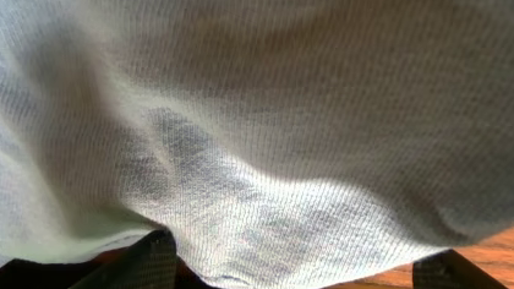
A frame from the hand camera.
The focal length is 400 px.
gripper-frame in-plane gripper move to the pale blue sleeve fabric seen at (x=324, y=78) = Right 0.2 inches and up 2.0 inches
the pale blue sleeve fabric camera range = 2.4 inches
